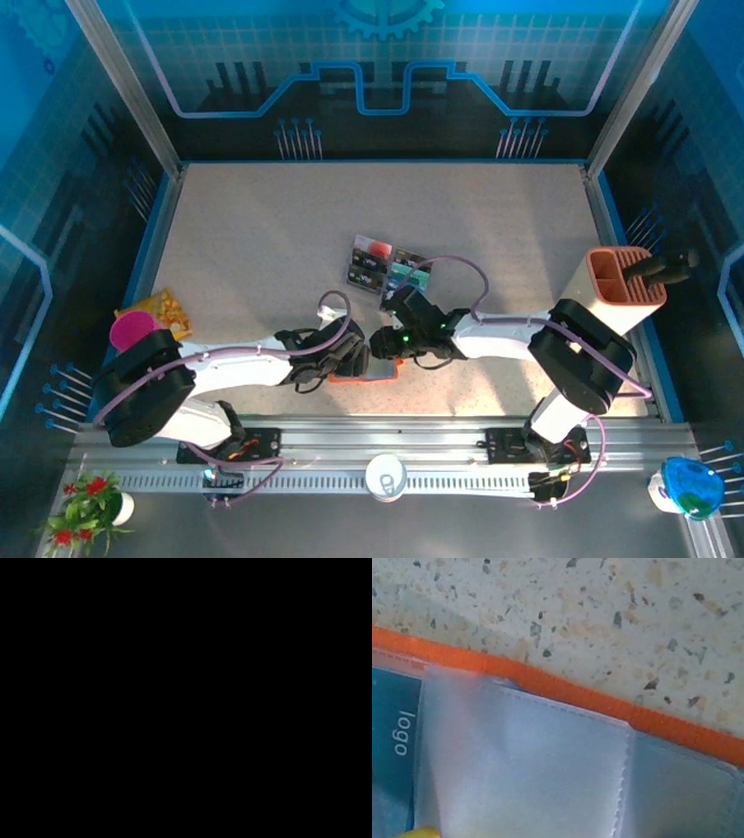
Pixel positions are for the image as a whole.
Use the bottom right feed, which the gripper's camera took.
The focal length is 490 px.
what is distance of the surface at (724, 822) to the camera
about 89 mm
Roughly how far is the surface at (432, 692) from the surface at (416, 571) in the actual scene?
about 39 mm
What's the straight distance from the surface at (402, 647) over to the surface at (489, 621)?
about 22 mm
I'd like the distance from the camera to the surface at (453, 683).
about 112 mm
please estimate depth for the surface at (416, 571)
about 132 mm
